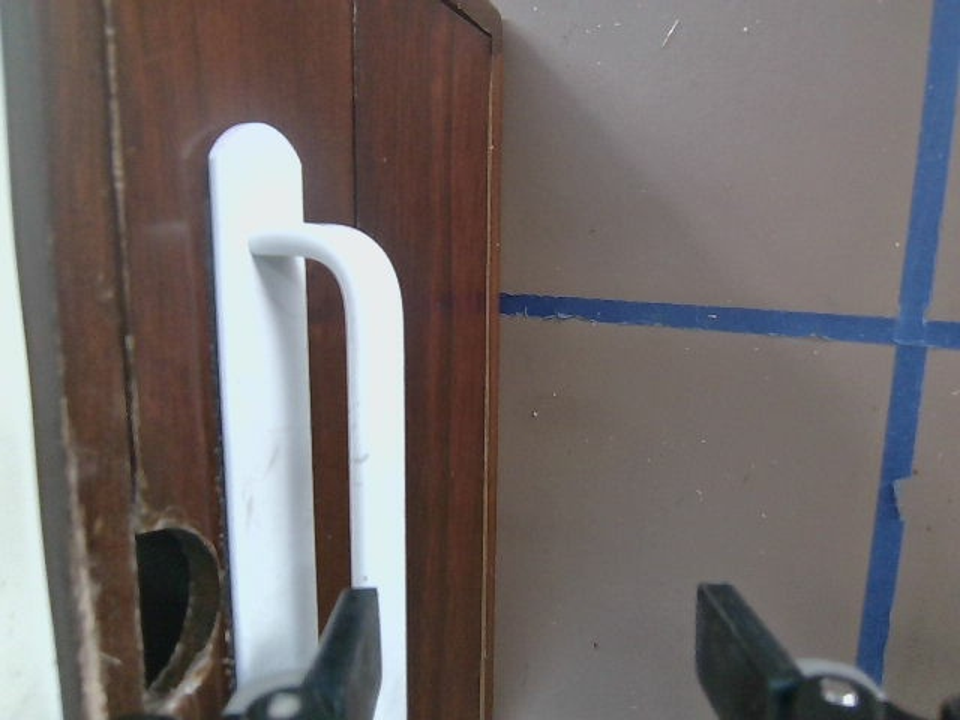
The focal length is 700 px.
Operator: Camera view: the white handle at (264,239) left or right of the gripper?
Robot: left
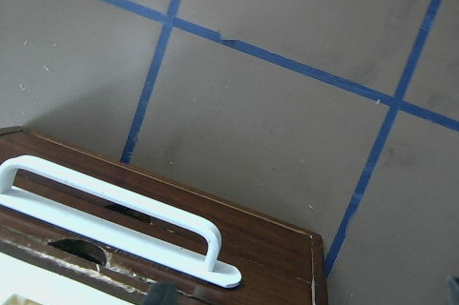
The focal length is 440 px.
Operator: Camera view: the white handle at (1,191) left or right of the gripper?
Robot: left
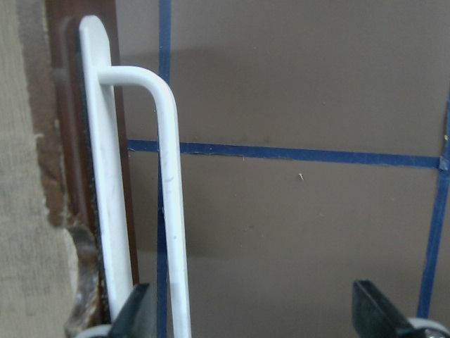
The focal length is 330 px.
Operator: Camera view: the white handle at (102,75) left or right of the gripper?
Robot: left
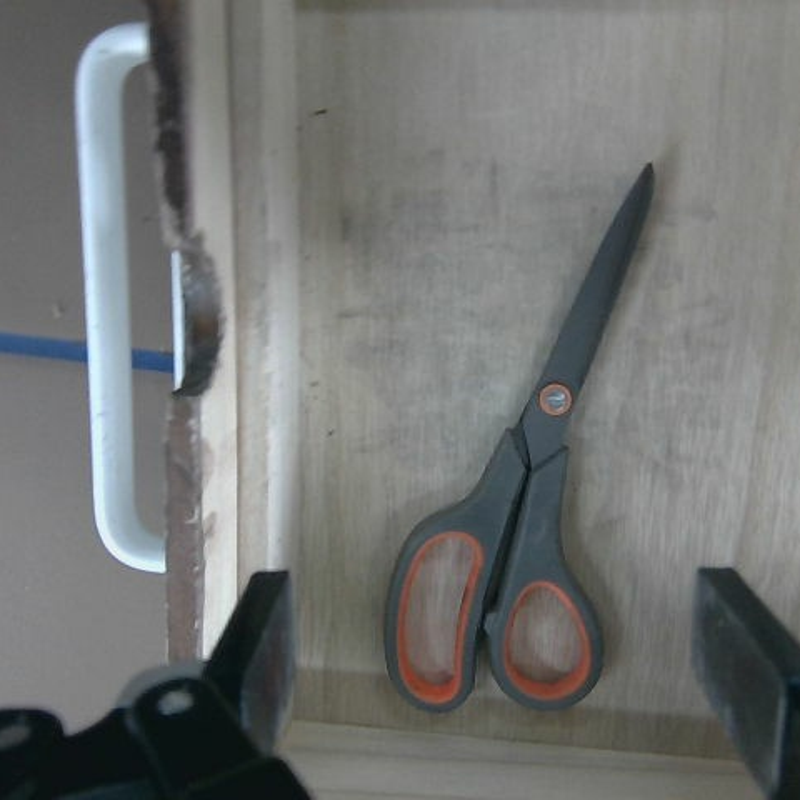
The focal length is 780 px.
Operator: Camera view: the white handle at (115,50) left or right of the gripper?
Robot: left
